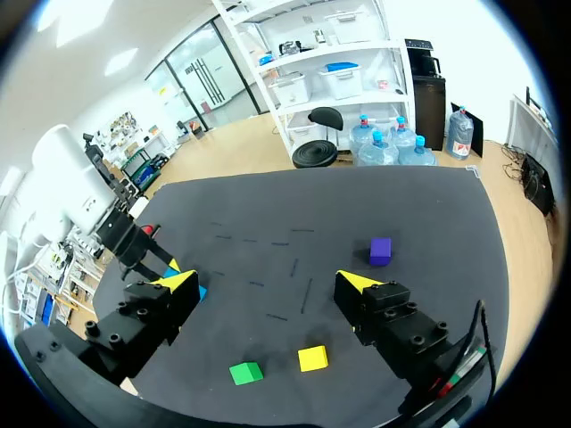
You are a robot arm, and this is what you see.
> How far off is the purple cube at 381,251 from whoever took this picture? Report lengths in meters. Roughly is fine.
0.23 m
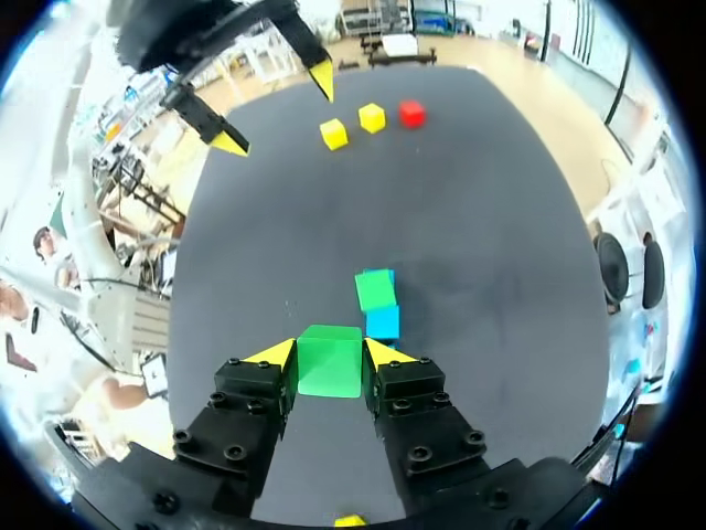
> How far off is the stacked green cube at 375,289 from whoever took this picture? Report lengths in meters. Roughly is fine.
0.19 m
